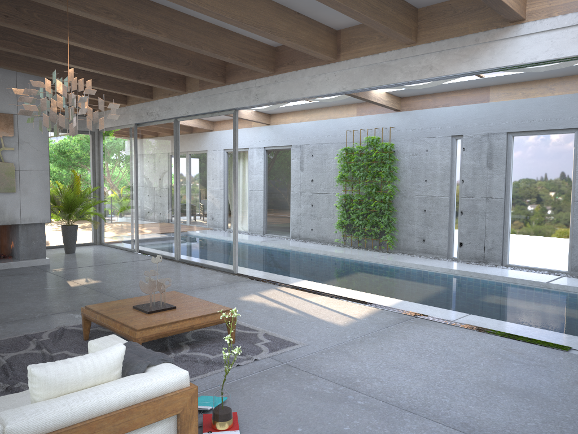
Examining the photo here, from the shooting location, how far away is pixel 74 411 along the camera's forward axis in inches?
94.1

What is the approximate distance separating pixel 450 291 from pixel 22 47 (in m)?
7.14

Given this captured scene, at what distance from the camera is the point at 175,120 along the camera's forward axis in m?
9.56

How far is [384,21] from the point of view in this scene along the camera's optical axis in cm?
517

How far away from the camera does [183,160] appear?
9431mm

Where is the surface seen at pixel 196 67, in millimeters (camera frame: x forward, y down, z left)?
(7732, -2306, 1434)

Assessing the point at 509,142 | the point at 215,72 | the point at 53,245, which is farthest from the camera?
the point at 53,245

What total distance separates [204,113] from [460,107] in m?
4.97

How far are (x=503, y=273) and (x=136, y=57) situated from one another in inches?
269

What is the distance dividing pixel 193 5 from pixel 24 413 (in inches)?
159

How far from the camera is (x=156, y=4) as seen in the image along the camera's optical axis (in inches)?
233

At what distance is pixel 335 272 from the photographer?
29.5 ft

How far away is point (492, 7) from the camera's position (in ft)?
15.0

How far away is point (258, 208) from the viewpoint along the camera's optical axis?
1427cm

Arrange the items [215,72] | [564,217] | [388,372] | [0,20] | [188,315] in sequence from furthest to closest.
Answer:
[564,217] → [215,72] → [0,20] → [188,315] → [388,372]

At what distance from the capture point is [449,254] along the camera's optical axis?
1014 cm

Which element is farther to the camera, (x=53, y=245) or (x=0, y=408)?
(x=53, y=245)

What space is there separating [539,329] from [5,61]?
8.52 m

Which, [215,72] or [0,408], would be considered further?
[215,72]

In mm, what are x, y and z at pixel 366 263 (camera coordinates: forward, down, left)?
(9988, 929, -1537)

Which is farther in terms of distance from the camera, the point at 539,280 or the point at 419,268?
the point at 419,268

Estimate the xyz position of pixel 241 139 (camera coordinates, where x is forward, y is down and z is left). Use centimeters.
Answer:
(1465, -226, 138)

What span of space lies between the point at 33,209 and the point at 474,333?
7640 mm
